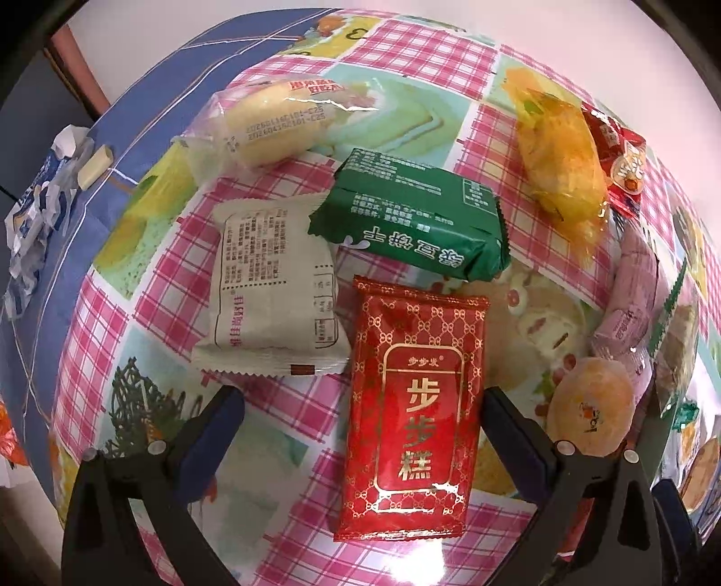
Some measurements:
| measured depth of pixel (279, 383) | 4.4 inches |
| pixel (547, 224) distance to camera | 5.1 inches |
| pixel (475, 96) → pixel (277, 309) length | 8.3 inches |
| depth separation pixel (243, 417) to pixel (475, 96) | 2.0 inches |
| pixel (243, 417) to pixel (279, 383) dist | 0.9 inches |
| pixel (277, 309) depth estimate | 3.9 inches |
